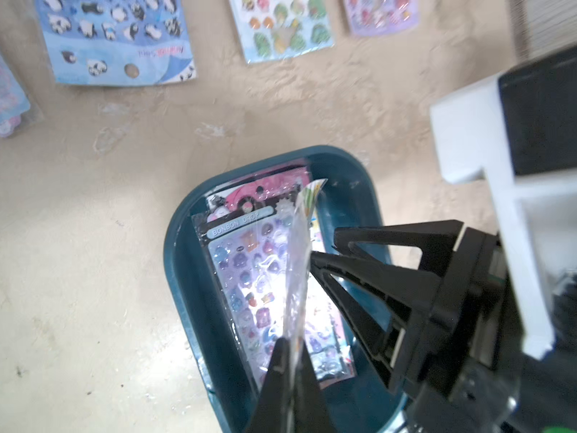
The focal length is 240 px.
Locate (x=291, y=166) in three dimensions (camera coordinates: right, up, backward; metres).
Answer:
(0.002, 0.040, -0.206)

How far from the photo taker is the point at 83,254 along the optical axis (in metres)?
0.190

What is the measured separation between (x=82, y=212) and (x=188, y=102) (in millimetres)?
116

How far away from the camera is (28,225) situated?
17.8 centimetres

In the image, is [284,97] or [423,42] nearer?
[284,97]

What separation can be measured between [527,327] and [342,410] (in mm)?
211

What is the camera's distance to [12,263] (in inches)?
6.95

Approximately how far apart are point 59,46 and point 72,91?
0.091ft

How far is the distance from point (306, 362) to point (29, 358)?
232 millimetres

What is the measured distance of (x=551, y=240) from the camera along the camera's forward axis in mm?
79

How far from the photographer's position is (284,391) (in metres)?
0.069

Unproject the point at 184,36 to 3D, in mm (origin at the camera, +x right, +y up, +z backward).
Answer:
(-85, 138, -196)

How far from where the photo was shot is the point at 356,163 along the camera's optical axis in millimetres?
196

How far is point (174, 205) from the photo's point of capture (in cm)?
20.8

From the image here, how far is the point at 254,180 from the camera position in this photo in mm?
205

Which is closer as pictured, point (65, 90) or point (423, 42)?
point (65, 90)
